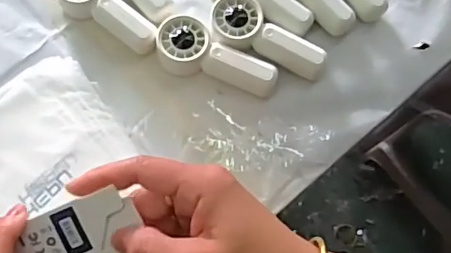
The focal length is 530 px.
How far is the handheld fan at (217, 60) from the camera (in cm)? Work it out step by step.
Edge pixels: (155, 39), (278, 71)
Physical span ≈ 11.2 cm
Span in pixels = √((278 - 155)² + (71 - 39)²) = 127 px
Distance = focal length × physical span / span in pixels = 530 × 11.2 / 127 = 46.7 cm
